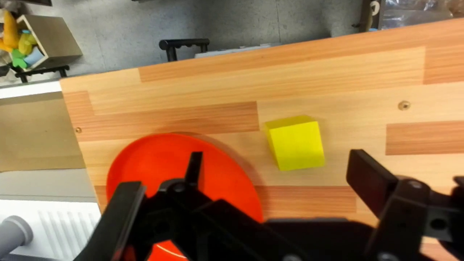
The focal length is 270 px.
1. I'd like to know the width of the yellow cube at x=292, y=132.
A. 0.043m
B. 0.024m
A. 0.043m
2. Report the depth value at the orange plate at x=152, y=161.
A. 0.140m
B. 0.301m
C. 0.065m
B. 0.301m
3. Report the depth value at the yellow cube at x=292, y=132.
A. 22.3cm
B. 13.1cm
A. 22.3cm
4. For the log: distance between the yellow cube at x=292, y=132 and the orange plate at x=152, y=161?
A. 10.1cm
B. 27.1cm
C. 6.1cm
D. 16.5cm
D. 16.5cm
